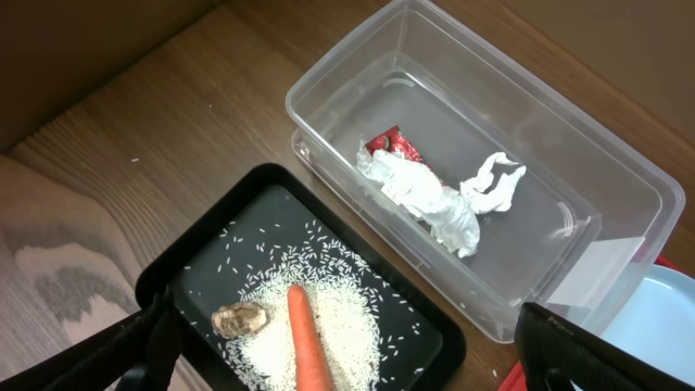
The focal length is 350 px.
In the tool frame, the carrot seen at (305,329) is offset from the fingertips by 1.6in left, 7.3in down and 6.7in forward.
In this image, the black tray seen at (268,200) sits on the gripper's left.
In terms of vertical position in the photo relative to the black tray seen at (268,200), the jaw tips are further down.
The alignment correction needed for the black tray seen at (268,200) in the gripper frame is 3.5in left and 4.1in down.
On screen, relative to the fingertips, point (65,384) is lower.
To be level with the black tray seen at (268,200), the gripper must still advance 11.0in.
